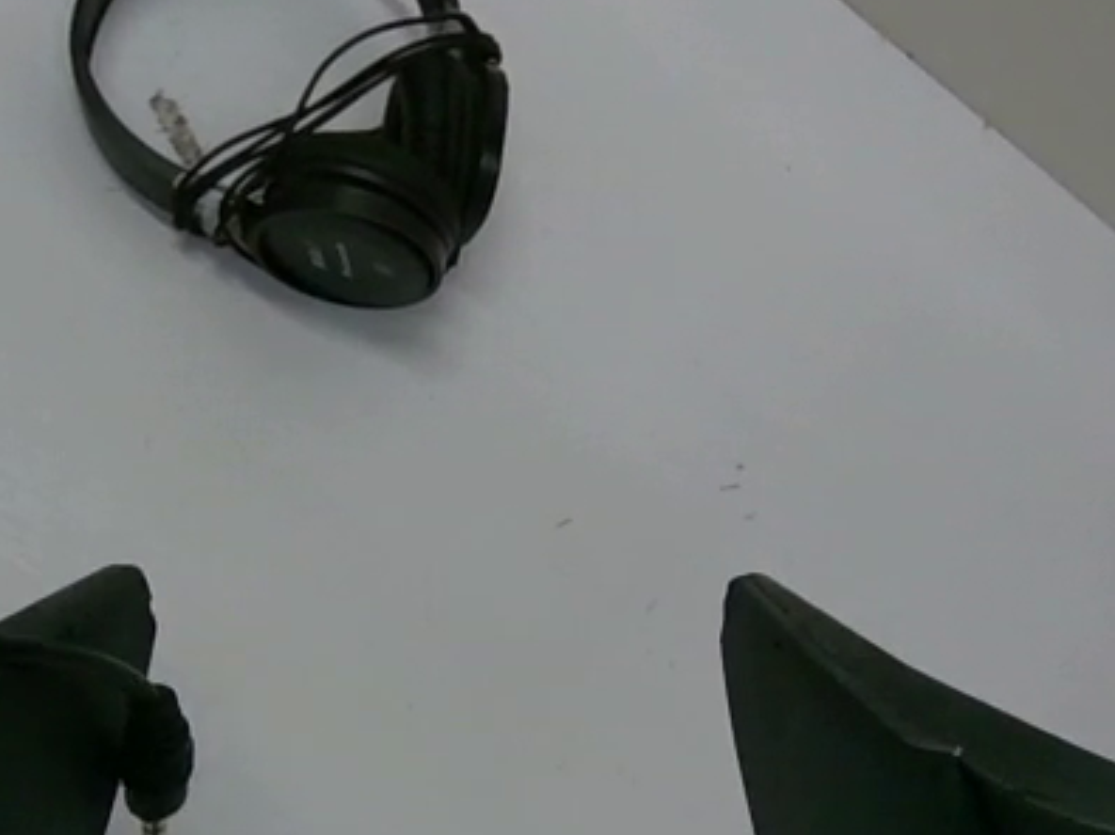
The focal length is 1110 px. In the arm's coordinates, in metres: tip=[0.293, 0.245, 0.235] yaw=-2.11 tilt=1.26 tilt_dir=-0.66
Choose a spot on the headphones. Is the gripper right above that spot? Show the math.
Headphones: at (365, 215)
Where the gripper would land: (205, 754)
Error right in the picture ≈ 0.026 m
Error up in the picture ≈ 0.160 m
Picture right, in the arm's axes = (cos(yaw), sin(yaw)) = (cos(-2.11), sin(-2.11)) = (-0.513, -0.858)
Picture up, in the arm's axes = (-sin(yaw), cos(yaw)) = (0.858, -0.513)
Move = error right × picture right + error up × picture up = 0.026 × (-0.513, -0.858) + 0.160 × (0.858, -0.513) = (0.124, -0.104) m
Target = tip + move = (0.293, 0.245) + (0.124, -0.104) = (0.417, 0.141) m
Distance to move = √(0.124² + (-0.104)²) = 0.162 m
Lined up (within 0.02 m)? 0.162 ≥ 0.02, so no
